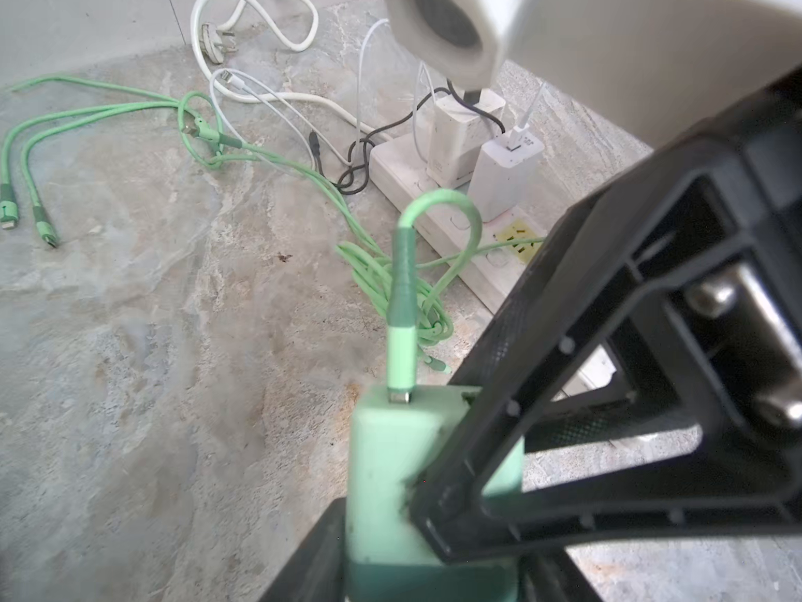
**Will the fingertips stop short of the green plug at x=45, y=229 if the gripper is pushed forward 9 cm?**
Yes.

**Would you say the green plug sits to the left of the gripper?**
Yes.

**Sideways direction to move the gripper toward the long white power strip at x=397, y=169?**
Left.

